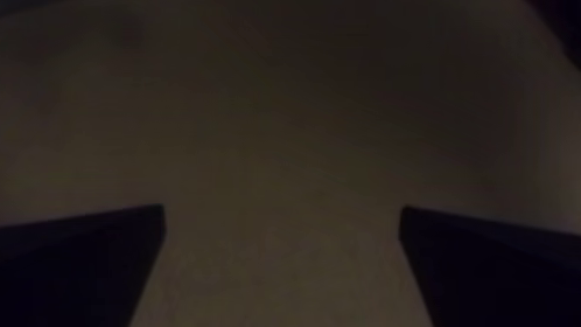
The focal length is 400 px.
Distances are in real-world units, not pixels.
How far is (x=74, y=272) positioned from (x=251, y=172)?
28.5 centimetres

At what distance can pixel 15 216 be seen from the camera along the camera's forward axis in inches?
11.49

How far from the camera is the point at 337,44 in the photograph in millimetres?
441

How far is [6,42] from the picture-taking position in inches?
14.75

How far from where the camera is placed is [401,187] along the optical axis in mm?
366

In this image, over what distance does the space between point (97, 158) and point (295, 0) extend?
30.0 centimetres

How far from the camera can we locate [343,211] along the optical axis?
346 millimetres

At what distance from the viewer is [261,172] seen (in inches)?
13.89

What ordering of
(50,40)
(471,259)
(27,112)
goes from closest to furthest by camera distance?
(471,259), (27,112), (50,40)

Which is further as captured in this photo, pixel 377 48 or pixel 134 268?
pixel 377 48

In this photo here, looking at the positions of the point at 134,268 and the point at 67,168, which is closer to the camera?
the point at 134,268

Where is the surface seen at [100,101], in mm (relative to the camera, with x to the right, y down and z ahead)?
(-186, -58, 361)

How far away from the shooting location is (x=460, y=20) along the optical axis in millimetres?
507

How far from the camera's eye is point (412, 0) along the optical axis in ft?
1.670

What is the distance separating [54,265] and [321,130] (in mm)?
334

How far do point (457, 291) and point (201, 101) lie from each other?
0.335 metres

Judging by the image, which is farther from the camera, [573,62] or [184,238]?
[573,62]

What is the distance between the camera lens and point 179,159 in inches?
13.62

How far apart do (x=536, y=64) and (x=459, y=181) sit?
269 millimetres

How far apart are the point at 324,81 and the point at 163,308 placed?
0.270 m

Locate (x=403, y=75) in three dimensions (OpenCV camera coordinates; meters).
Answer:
(0.128, -0.098, 0.435)

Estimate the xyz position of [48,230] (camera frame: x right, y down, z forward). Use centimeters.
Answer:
(-4.6, 1.4, 6.7)

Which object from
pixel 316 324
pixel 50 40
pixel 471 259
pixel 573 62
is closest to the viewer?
pixel 471 259
